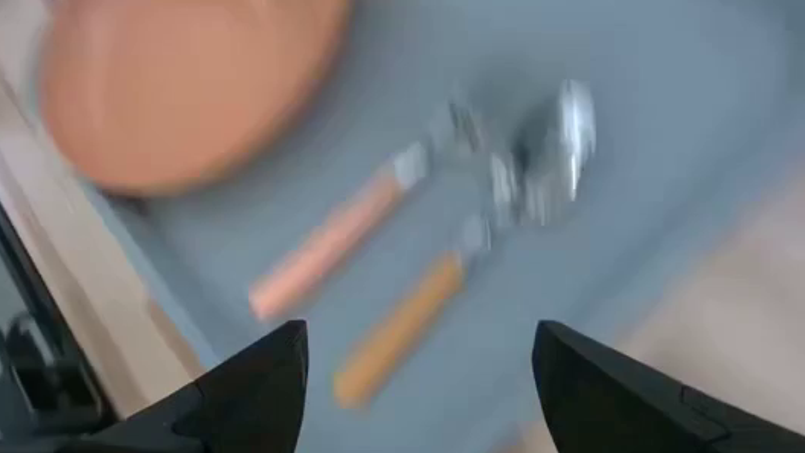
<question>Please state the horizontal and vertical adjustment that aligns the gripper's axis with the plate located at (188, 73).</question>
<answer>5.8 inches to the left, then 2.2 inches up</answer>
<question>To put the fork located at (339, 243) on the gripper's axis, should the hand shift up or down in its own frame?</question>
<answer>Down</answer>
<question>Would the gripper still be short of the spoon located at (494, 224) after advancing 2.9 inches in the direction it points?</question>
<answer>Yep</answer>
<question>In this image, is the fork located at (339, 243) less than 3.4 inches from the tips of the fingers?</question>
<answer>Nope</answer>
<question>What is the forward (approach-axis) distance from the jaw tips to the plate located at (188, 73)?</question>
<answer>11.4 inches</answer>
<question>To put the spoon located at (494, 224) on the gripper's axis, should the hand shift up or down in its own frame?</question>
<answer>Down</answer>
